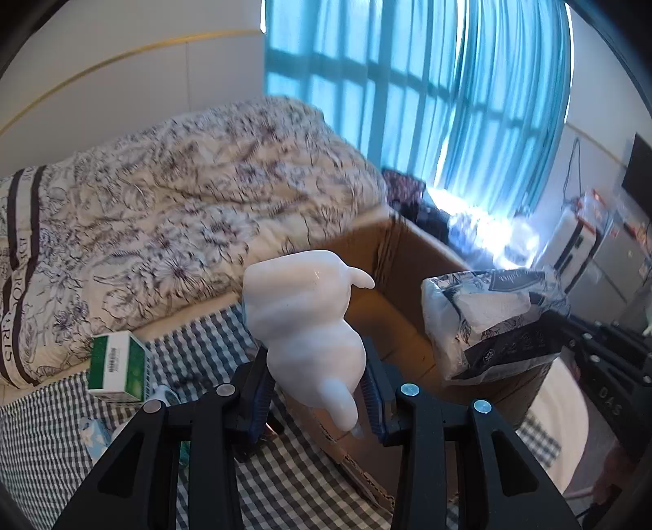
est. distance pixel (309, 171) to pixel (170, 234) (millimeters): 298
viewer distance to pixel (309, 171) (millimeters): 476
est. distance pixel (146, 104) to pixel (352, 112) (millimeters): 1064
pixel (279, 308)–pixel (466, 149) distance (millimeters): 2239
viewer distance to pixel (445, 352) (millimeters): 120
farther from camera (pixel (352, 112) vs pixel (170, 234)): pixel (352, 112)
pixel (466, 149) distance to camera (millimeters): 1593
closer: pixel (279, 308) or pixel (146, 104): pixel (279, 308)
